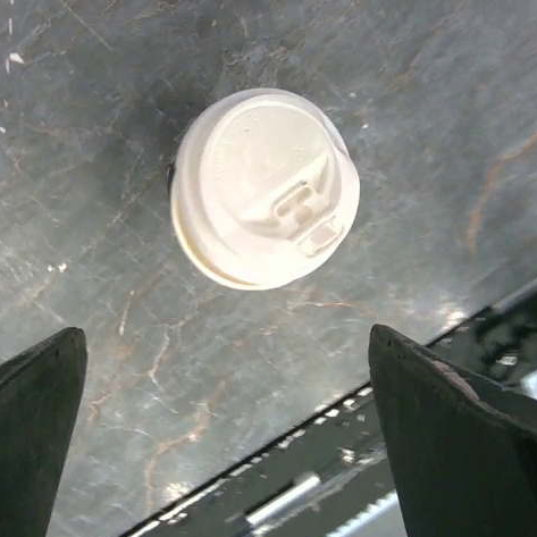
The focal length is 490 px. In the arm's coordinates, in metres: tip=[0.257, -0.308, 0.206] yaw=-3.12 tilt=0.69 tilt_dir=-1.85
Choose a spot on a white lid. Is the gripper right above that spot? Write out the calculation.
White lid: at (266, 187)
Going straight down, the gripper lands at: (158, 238)
Gap right in the picture ~ 0.037 m
Gap up in the picture ~ 0.040 m
Picture right, in the arm's axes = (cos(yaw), sin(yaw)) = (cos(-3.12), sin(-3.12)) = (-1.000, -0.022)
Picture up, in the arm's axes = (-sin(yaw), cos(yaw)) = (0.022, -1.000)
Move = gap right * picture right + gap up * picture up = 0.037 * (-1.000, -0.022) + 0.040 * (0.022, -1.000) = (-0.036, -0.041) m
Target = tip + move = (0.257, -0.308) + (-0.036, -0.041) = (0.221, -0.349) m
Distance to move = sqrt((-0.036)**2 + (-0.041)**2) = 0.055 m
Lined up (within 0.02 m)? 0.055 >= 0.02, so no
